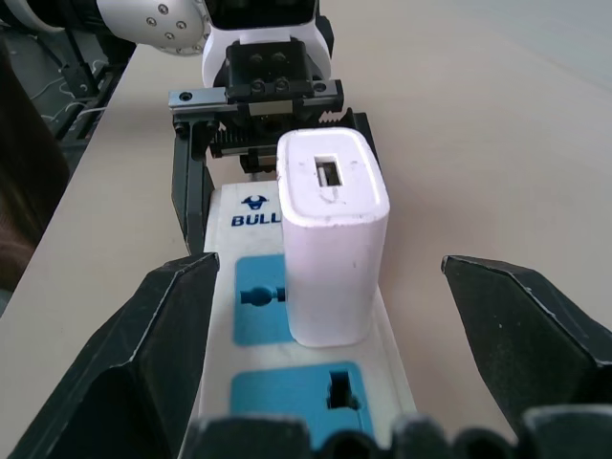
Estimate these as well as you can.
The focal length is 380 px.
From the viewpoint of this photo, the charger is 3 inches away.
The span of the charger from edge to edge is 1 inch.
